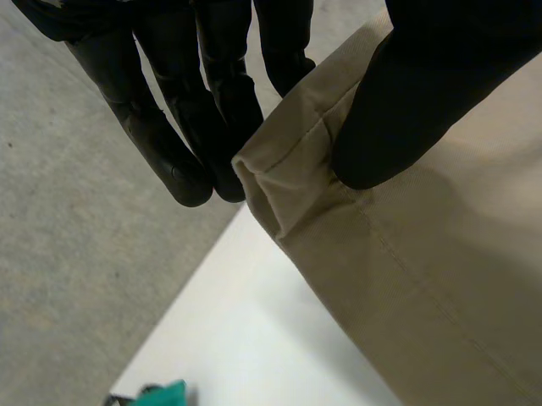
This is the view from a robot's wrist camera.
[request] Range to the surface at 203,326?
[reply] Approximately 42.6 centimetres.
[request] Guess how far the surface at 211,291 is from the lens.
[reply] Approximately 47.5 centimetres.
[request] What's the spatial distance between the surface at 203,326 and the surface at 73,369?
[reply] Approximately 23.9 centimetres.
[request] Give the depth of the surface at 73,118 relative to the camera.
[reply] Approximately 47.1 centimetres.
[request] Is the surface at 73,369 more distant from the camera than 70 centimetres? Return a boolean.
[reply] False
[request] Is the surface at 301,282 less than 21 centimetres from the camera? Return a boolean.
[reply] False
